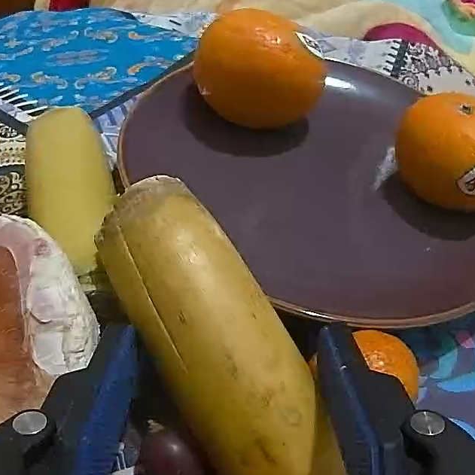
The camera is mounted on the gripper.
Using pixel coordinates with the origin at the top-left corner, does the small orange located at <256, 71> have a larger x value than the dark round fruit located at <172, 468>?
yes
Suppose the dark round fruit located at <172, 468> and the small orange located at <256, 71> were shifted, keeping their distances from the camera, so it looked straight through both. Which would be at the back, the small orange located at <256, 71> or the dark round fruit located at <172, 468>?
the small orange
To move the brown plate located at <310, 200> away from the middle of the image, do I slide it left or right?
right
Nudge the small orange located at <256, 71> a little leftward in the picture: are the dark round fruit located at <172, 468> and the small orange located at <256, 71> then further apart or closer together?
closer together
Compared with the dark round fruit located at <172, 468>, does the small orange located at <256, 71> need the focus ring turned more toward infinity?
yes
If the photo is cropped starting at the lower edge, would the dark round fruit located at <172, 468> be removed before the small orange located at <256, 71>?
yes
